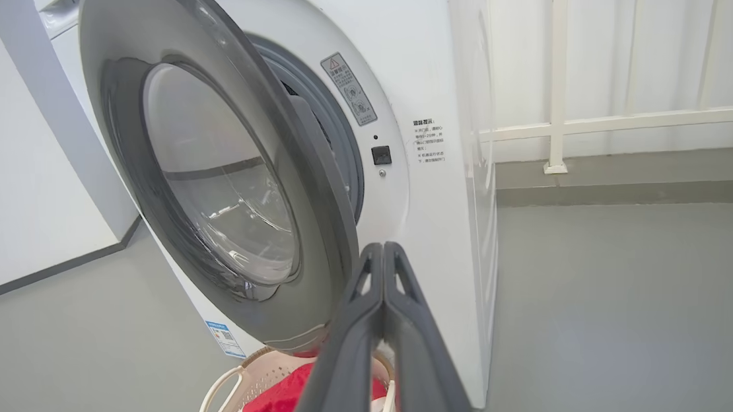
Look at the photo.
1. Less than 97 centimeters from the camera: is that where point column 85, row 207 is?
no
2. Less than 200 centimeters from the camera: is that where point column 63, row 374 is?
yes
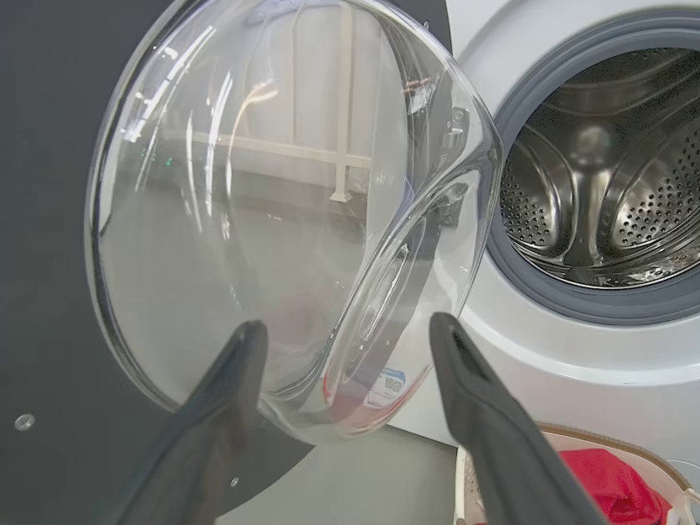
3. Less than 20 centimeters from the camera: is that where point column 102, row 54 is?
yes
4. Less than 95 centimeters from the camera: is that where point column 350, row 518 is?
yes
